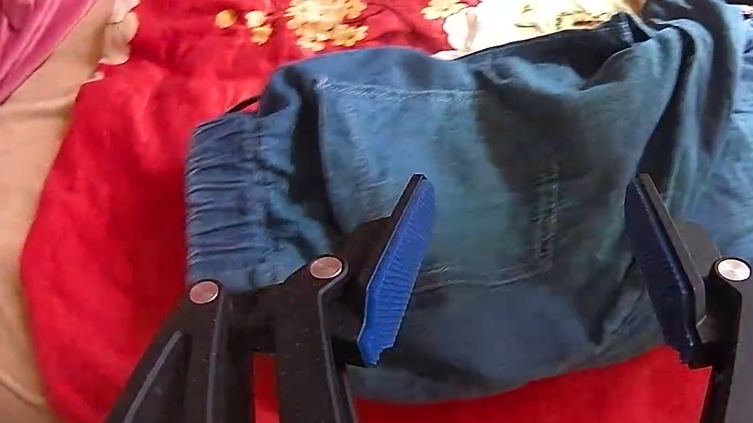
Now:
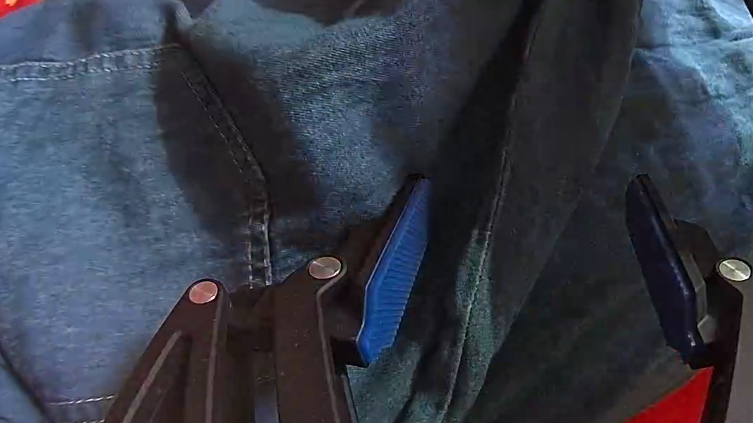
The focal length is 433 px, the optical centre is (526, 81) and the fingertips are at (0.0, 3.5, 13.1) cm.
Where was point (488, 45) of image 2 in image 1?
[661, 105]
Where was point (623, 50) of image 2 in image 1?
[728, 111]
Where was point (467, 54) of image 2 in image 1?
[651, 110]
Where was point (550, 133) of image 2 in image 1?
[693, 154]
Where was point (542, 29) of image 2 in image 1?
[687, 98]
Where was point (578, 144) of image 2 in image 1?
[705, 161]
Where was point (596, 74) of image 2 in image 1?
[716, 123]
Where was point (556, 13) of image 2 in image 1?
[692, 92]
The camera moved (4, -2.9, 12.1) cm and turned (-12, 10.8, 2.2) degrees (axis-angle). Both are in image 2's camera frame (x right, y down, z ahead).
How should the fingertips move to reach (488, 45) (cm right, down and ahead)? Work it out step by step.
Match in image 1: (661, 105)
Lens distortion: too large to triangulate
Estimated depth ≈ 12.6 cm
Right of the camera = (x − centre x) × depth ÷ focal length = (488 − 526) × 12.6 ÷ 433 = -1.1 cm
Down from the camera = (y − centre y) × depth ÷ focal length = (45 − 81) × 12.6 ÷ 433 = -1.0 cm
Offset = (right, down, depth) − fingertips = (-1.1, -1.0, 12.6) − (0.0, 3.5, 13.1) = (-1.1, -4.5, -0.5) cm
Between the fingers? no
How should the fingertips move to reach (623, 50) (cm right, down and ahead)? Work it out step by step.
Match in image 1: (728, 111)
Lens distortion: too large to triangulate
Estimated depth ≈ 14.0 cm
Right of the camera = (x − centre x) × depth ÷ focal length = (623 − 526) × 14.0 ÷ 433 = 3.1 cm
Down from the camera = (y − centre y) × depth ÷ focal length = (50 − 81) × 14.0 ÷ 433 = -1.0 cm
Offset = (right, down, depth) − fingertips = (3.1, -1.0, 14.0) − (0.0, 3.5, 13.1) = (3.1, -4.5, 0.9) cm
Between the fingers? no
